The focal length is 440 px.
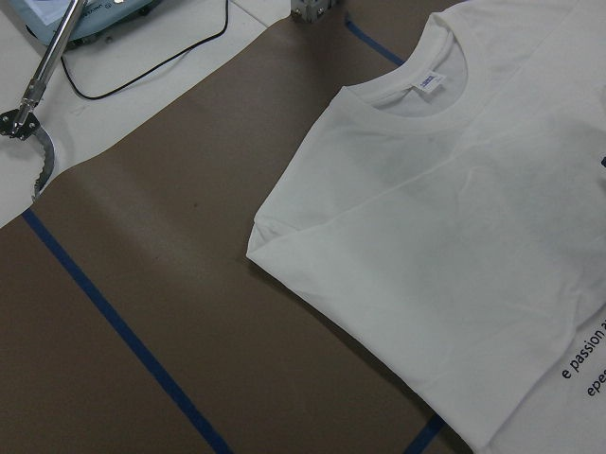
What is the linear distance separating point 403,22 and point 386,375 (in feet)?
1.322

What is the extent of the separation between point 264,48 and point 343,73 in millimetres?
97

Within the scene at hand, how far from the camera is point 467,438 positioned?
1.091 feet

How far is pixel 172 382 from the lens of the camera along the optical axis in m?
0.361

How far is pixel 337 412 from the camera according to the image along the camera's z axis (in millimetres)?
349

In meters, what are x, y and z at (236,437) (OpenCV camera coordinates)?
(-0.053, 0.162, 0.343)

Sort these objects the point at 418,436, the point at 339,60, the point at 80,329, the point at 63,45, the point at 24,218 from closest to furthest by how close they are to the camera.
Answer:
the point at 418,436, the point at 80,329, the point at 24,218, the point at 339,60, the point at 63,45

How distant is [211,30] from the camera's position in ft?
2.199

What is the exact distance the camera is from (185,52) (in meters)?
0.653

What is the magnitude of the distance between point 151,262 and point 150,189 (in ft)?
0.255

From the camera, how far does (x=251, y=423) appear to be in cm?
34.7

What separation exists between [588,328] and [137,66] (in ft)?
2.102

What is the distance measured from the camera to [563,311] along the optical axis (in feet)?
1.225

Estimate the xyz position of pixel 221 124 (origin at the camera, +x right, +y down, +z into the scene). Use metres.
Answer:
(-0.088, -0.112, 0.467)

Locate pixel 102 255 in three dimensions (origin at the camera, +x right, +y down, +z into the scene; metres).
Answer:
(-0.186, 0.024, 0.408)

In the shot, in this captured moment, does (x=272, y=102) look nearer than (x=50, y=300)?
No

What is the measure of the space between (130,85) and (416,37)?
1.301ft

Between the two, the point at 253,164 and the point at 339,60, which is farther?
the point at 339,60

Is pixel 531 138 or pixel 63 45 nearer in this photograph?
pixel 531 138

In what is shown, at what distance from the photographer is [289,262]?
15.74 inches

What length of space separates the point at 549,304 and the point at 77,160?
0.568 meters

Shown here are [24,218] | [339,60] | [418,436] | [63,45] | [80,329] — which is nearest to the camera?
[418,436]

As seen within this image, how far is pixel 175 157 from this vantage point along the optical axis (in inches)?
17.76
